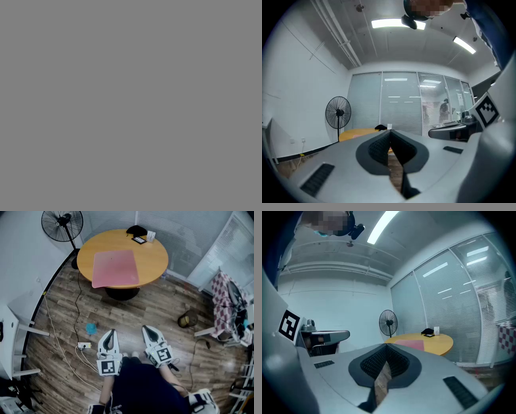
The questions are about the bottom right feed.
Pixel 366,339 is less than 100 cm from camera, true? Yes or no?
no
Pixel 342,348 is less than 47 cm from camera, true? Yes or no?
no
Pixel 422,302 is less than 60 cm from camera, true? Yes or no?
no
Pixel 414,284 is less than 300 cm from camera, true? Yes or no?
yes
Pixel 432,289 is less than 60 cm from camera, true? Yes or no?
no
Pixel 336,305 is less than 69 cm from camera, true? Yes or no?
no
